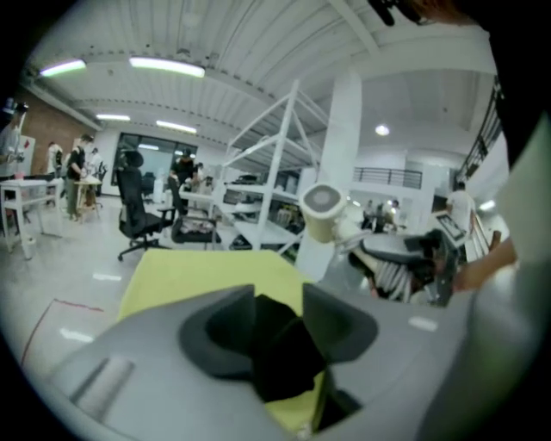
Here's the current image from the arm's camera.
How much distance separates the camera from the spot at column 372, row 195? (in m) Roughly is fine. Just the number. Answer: 5.4
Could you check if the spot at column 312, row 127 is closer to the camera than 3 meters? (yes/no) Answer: Yes
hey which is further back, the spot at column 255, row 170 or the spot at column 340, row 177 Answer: spot at column 255, row 170
